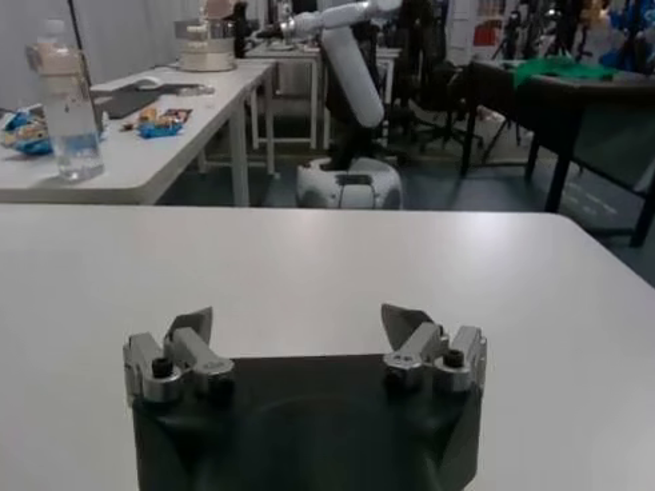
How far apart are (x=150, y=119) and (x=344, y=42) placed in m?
1.303

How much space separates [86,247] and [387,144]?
365.9 centimetres

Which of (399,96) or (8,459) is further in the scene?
(399,96)

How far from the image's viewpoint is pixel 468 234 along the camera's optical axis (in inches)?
21.49

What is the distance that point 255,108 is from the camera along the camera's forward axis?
4.087 meters

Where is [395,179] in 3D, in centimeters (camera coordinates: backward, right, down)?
(-236.2, 35.7, -34.8)

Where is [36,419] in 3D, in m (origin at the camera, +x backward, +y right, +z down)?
(-0.281, -0.192, 0.115)

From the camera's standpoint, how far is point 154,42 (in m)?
3.935

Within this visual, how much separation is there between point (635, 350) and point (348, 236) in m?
0.295

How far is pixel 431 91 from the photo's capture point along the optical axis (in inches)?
142.20

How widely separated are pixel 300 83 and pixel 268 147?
2292 millimetres

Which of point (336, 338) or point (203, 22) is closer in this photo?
point (336, 338)

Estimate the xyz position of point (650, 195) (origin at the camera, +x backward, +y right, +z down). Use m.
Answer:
(-2.130, 1.515, -0.234)

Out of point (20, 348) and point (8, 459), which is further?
point (20, 348)

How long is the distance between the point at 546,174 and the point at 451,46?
227.1 centimetres

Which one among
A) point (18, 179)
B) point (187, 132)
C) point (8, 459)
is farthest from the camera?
point (187, 132)

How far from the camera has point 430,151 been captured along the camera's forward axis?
12.256 ft

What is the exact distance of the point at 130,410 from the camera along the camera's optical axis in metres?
0.291

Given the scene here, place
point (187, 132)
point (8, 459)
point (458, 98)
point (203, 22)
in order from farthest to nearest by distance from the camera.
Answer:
point (458, 98) → point (203, 22) → point (187, 132) → point (8, 459)

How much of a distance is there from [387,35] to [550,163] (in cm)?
179.4

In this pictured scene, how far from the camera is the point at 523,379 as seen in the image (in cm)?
33.3

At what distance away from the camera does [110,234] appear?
52.2 centimetres

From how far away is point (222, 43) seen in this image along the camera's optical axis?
2076mm
